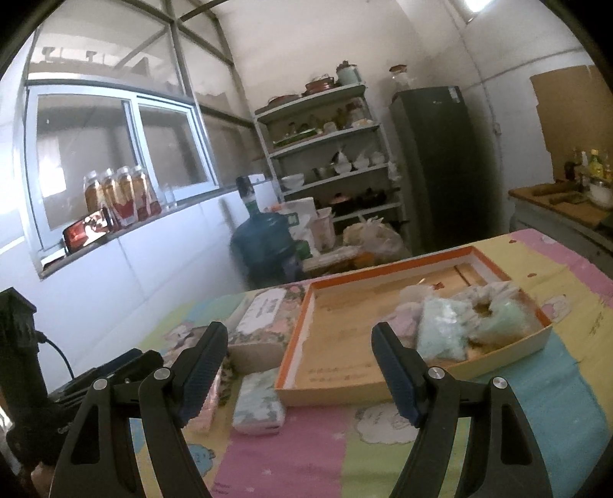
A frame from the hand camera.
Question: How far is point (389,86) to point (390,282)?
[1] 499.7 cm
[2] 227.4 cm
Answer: 2

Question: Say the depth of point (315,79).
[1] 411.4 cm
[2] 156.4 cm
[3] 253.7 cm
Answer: 2

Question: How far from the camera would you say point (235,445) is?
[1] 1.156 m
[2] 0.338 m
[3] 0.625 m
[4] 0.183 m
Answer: 4

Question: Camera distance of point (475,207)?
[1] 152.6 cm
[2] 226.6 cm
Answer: 1

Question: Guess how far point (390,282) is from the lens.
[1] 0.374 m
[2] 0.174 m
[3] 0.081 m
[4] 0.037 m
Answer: 1

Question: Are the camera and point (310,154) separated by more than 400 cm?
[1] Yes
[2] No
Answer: 2

